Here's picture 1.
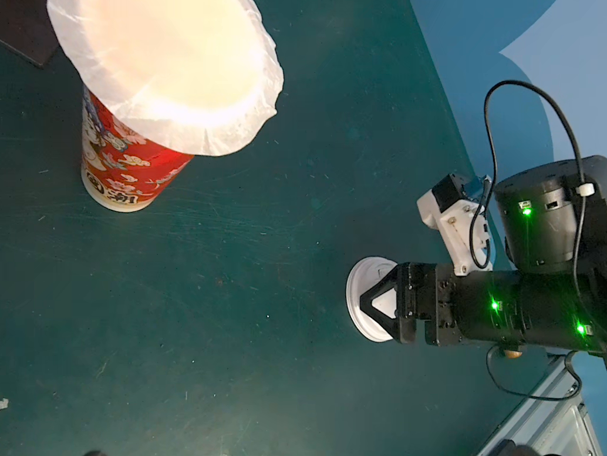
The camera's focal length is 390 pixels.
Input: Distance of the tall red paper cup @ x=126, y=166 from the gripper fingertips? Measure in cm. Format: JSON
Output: {"answer_cm": 19.6}
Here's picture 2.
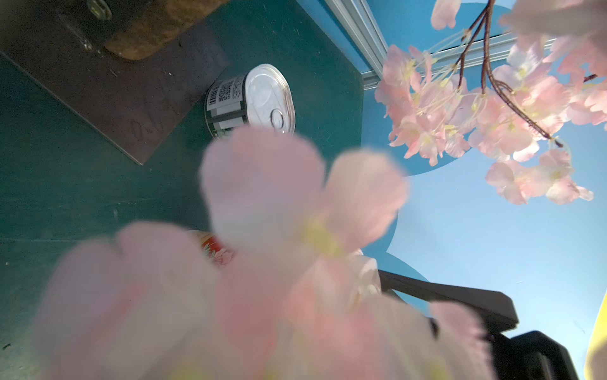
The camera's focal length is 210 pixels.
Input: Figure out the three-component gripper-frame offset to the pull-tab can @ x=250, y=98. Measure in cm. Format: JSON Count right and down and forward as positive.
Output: {"right_cm": -4.3, "down_cm": -8.1, "forward_cm": 13.5}
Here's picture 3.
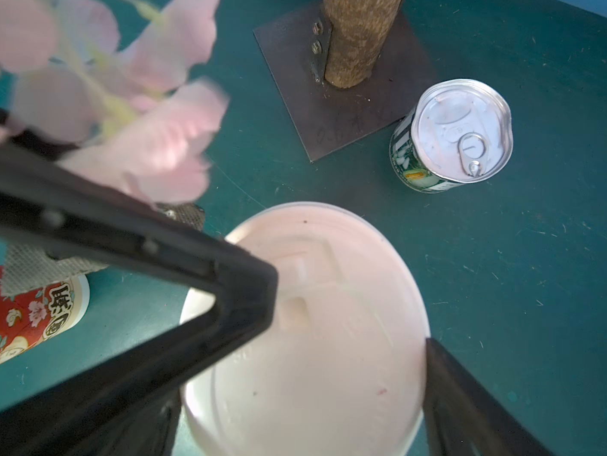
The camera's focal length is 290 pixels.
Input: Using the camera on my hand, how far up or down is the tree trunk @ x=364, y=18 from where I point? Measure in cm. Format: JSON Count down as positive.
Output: {"down_cm": -10.5}
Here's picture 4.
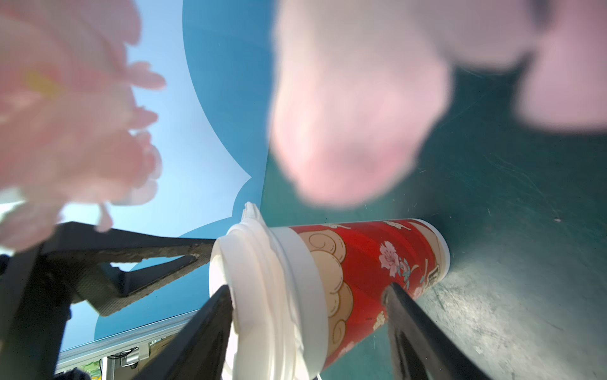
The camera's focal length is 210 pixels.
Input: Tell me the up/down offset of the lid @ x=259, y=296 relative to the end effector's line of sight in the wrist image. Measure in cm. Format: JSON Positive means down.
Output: {"down_cm": -0.8}
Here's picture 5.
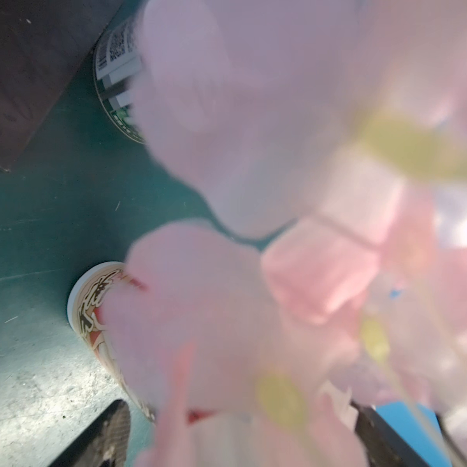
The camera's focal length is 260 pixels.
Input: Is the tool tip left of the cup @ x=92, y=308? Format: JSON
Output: {"answer": false}
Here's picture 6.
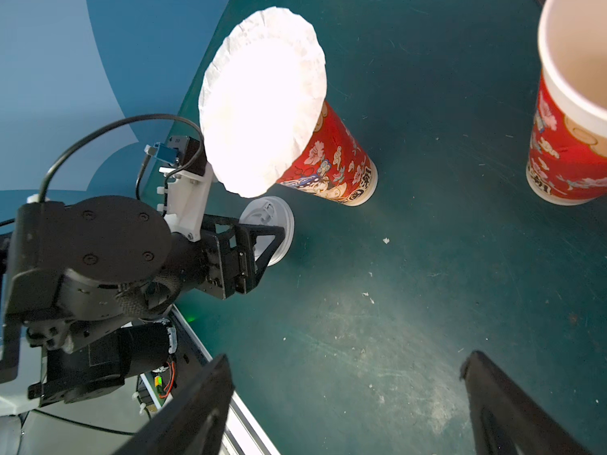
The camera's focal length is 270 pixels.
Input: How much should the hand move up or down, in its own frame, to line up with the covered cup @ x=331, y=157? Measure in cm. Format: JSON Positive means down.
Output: {"down_cm": -3.6}
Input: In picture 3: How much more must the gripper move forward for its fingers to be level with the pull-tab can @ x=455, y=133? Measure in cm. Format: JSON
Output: {"answer_cm": 15.4}
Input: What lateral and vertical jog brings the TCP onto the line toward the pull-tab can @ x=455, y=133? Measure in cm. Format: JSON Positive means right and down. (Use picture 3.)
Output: {"right_cm": 11.9, "down_cm": -3.5}
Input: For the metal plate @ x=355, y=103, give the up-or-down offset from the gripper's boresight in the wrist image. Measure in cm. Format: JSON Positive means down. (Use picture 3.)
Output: {"down_cm": -4.4}
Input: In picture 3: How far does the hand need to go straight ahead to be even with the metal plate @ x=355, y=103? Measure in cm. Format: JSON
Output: {"answer_cm": 23.4}
